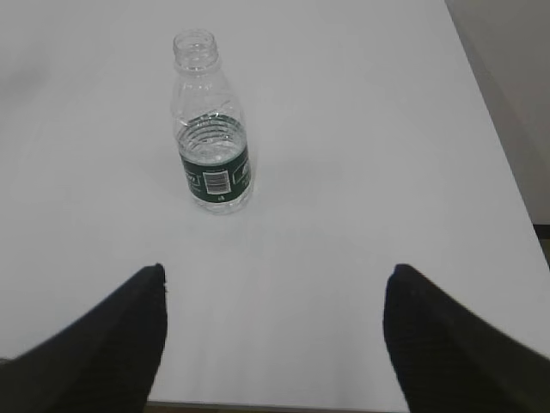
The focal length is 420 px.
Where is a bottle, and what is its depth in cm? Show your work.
Location: (207, 112)
Endpoints: (173, 126), (243, 116)
Span in pixels = √((243 − 173)² + (126 − 116)²) = 71 px
True span ≈ 5.5 cm
Distance from the camera = focal length × true span ÷ span in pixels = 420 × 5.5 ÷ 71 = 32.5 cm
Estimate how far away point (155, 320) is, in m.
0.10
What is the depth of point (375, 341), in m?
0.33
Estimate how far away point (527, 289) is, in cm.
35.9
